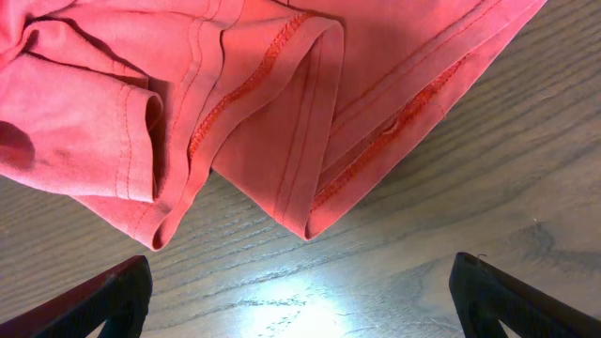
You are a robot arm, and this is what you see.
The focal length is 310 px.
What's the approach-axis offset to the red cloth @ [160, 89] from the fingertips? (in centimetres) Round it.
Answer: Around 10 cm.
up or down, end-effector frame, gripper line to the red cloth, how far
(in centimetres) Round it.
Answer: Up 4 cm.
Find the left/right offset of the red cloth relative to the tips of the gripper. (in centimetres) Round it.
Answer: Left 8 cm.
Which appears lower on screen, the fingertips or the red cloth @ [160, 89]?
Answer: The fingertips.
